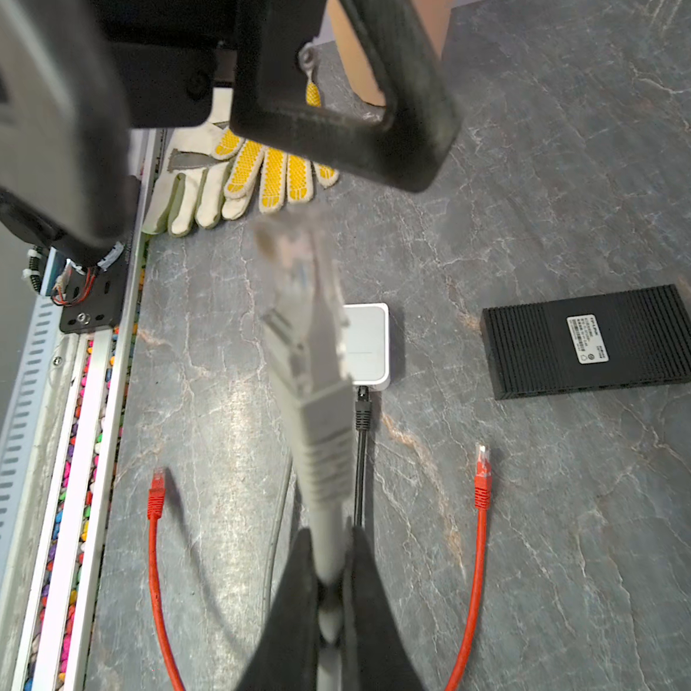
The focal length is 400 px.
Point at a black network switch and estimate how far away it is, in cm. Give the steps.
Pixel: (597, 340)
Endpoints: (589, 297), (601, 388)
Size in pixels = √((601 - 589)² + (388 - 297)²) = 92 px
Actual size ≈ 6.8 cm
Depth = focal length × actual size / size in pixels = 400 × 6.8 / 92 = 29.6 cm
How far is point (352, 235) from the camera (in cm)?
41.4
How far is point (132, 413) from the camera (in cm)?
39.1
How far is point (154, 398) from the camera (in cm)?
39.1
